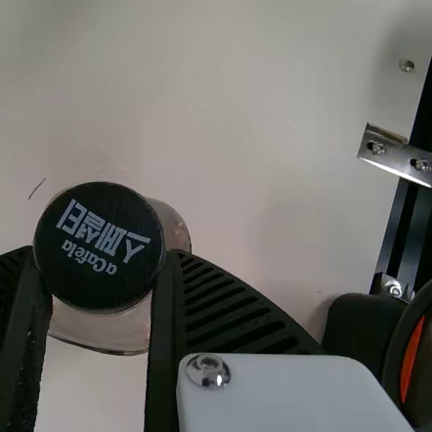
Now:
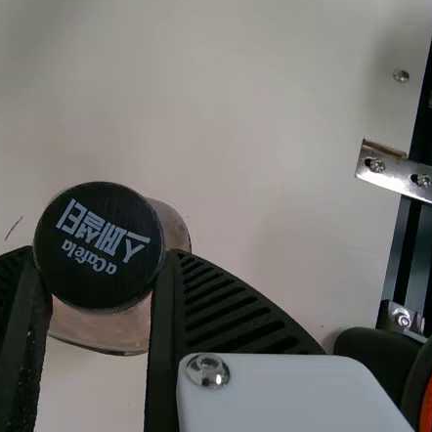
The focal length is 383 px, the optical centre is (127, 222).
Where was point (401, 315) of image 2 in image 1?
[393, 286]
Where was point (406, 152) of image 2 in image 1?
[406, 138]
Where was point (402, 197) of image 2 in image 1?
[400, 180]
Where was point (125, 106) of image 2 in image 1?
[143, 82]
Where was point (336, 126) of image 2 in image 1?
[342, 111]
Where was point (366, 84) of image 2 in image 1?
[372, 73]
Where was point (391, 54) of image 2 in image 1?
[398, 45]
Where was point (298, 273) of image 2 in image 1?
[299, 243]
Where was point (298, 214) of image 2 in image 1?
[301, 190]
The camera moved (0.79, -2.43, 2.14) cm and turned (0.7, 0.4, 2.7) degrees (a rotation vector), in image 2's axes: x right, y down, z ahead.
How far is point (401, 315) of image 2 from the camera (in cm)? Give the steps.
Same point in image 1: (393, 286)
Lens distortion: small
Without the rotation = (393, 286) rotated by (-0.7, -0.4, -2.7) degrees = (392, 278)
Shift in y = 278 - 315 = -37 px
Pixels from centre = 278 - 222 = 56 px
Depth = (focal length * move down - pixels from centre * move ahead) / shift = (383 * (-2.43) - 56 * 2.14) / (-37) = (-930.69 - 119.84) / (-37) = -1050.53 / (-37) = 28.4 cm
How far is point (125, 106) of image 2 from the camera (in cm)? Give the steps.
Same point in image 1: (143, 82)
Lens distortion: small
Without the rotation = (143, 82) rotated by (-0.7, -0.4, -2.7) degrees = (134, 87)
Shift in y = 87 - 106 = -19 px
Pixels from centre = 87 - 222 = -135 px
Depth = (focal length * move down - pixels from centre * move ahead) / shift = (383 * (-2.43) - (-135) * 2.14) / (-19) = (-930.69 - (-288.9)) / (-19) = -641.79 / (-19) = 33.8 cm
